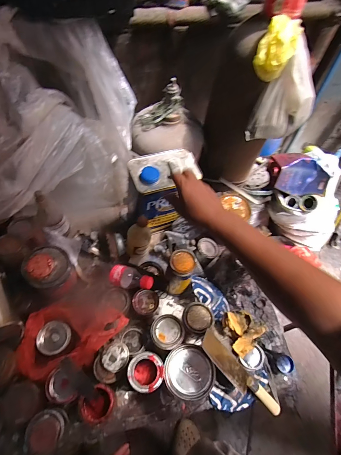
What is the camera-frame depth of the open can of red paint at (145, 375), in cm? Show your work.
Opposite edges: (145, 351), (145, 393)
Actual size parallel to the image plane ≈ 9.5 cm
Size in pixels = 393 − 351 = 42 px
Focal length ≈ 270 px
Distance from the camera = focal length × actual size ÷ size in pixels = 270 × 9.5 ÷ 42 = 61.1 cm
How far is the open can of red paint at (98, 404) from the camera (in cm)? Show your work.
Opposite edges: (97, 384), (97, 424)
Actual size parallel to the image plane ≈ 8.8 cm
Size in pixels = 424 − 384 = 40 px
Distance from the camera = focal length × actual size ÷ size in pixels = 270 × 8.8 ÷ 40 = 59.4 cm
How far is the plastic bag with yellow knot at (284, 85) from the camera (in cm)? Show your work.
Opposite edges: (285, 15), (272, 139)
Actual size parallel to the image plane ≈ 32.5 cm
Size in pixels = √((285 − 272)² + (139 − 15)²) = 125 px
Distance from the camera = focal length × actual size ÷ size in pixels = 270 × 32.5 ÷ 125 = 70.2 cm
